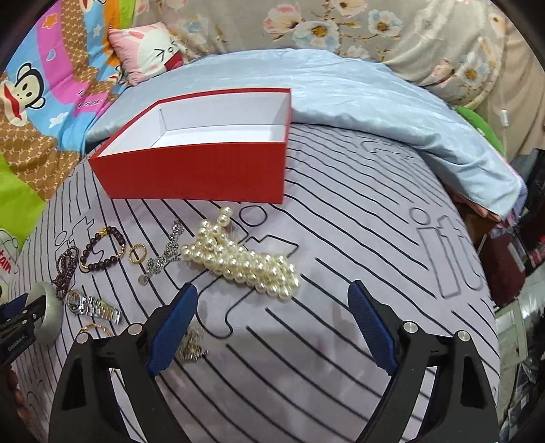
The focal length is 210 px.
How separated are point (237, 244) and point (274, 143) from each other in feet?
0.268

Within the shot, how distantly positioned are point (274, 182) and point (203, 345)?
0.141 meters

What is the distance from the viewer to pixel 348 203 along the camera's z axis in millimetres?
199

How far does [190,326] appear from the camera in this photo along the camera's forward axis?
13.1 cm

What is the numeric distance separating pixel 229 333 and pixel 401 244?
0.533 feet

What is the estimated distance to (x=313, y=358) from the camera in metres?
0.117

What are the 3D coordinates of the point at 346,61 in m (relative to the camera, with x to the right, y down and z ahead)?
(0.322, -0.741, 0.674)

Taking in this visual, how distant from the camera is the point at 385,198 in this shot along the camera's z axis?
0.204 m

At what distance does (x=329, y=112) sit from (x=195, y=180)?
0.782 feet

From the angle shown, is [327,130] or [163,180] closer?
[163,180]

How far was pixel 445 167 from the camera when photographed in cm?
28.9

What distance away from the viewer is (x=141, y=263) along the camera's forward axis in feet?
0.526

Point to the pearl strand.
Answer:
(240,259)

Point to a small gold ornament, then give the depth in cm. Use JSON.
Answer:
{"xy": [192, 346], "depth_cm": 12.2}

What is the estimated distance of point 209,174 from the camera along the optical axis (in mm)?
177

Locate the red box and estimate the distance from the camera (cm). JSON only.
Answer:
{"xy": [204, 150], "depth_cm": 15.7}

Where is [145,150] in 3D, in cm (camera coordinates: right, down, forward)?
(-11.6, -7.1, 15.6)

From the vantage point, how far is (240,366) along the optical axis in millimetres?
115

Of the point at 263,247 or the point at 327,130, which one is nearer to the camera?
the point at 263,247

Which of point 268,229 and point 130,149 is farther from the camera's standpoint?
point 130,149
